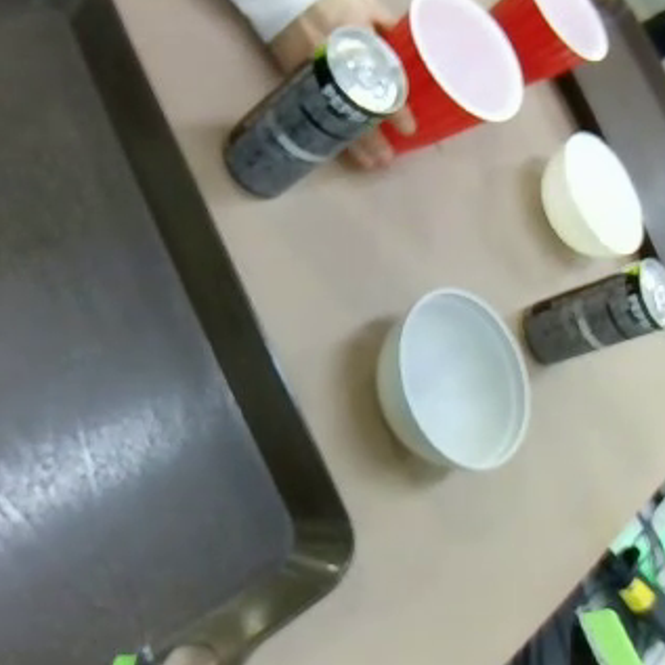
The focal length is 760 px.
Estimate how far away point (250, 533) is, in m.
0.39
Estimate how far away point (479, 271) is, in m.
0.57
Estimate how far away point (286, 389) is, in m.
0.39
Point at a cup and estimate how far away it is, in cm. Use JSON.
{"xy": [464, 74], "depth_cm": 44.2}
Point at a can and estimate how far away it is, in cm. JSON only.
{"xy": [347, 89], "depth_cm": 35.9}
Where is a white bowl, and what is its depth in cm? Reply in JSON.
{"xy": [454, 393], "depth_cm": 50.4}
